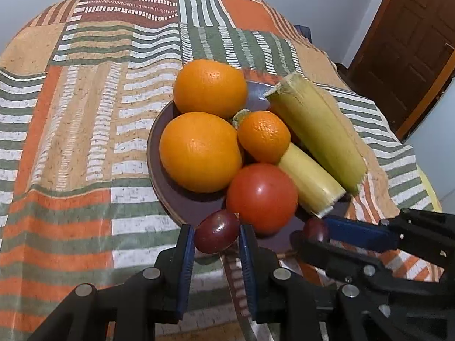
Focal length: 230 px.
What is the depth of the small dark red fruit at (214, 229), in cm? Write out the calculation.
True size ≈ 1.9 cm
Opposite edges: (205, 218), (228, 246)
Apparent size = √((228 − 205)² + (246 − 218)²) = 36 px
Depth = focal length × true size ÷ apparent size = 230 × 1.9 ÷ 36 = 12.1 cm
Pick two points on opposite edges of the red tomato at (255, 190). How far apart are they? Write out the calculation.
True size ≈ 4.7 cm
Opposite edges: (235, 175), (290, 218)
Apparent size = √((290 − 235)² + (218 − 175)²) = 70 px
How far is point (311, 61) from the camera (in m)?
0.38
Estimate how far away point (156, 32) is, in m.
0.30
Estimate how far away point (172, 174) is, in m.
0.15
